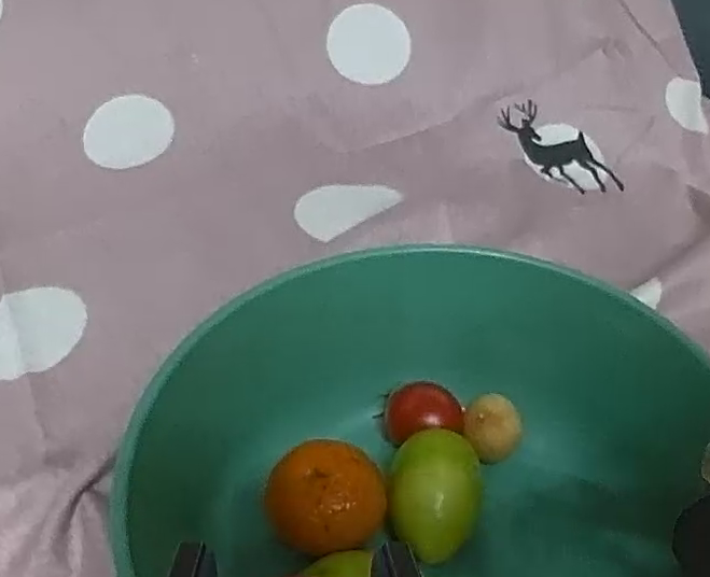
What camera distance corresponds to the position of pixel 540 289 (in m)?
0.256

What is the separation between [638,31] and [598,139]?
13.4 cm

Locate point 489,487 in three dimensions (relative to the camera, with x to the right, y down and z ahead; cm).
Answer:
(5.6, 8.0, 25.9)

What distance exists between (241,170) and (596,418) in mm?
290

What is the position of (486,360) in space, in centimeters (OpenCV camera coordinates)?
(5.6, 2.9, 27.6)

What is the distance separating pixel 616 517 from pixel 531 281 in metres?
0.102

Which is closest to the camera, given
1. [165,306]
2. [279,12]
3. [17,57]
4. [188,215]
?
[165,306]

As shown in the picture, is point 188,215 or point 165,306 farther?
point 188,215

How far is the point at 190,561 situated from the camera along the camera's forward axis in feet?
0.334

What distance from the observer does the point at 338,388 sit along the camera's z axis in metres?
0.270

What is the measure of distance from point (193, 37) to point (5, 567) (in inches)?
16.55

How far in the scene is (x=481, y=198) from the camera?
17.15 inches

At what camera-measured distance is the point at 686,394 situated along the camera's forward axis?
221mm

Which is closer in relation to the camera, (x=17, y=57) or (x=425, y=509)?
(x=425, y=509)

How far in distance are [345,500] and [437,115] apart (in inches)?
14.63

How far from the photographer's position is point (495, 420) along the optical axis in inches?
10.25

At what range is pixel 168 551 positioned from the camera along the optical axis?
18.1cm

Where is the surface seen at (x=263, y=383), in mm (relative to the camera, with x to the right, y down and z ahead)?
(-34, 35, 244)

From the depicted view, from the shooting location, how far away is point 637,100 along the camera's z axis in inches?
20.44

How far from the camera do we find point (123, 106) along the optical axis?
473 mm

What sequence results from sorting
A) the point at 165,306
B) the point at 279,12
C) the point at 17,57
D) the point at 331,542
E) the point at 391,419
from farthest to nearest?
the point at 279,12 → the point at 17,57 → the point at 165,306 → the point at 391,419 → the point at 331,542

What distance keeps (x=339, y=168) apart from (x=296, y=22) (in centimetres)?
14.9

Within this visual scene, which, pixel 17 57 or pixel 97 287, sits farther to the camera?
pixel 17 57
